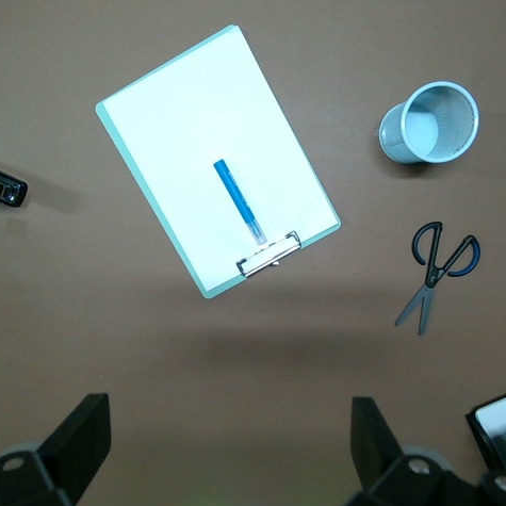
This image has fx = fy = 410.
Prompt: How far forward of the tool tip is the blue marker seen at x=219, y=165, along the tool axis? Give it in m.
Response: 0.416 meters

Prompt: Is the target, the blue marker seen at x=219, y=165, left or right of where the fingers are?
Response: Left

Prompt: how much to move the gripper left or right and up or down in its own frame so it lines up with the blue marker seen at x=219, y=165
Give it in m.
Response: 0.042 meters left, 0.137 meters up

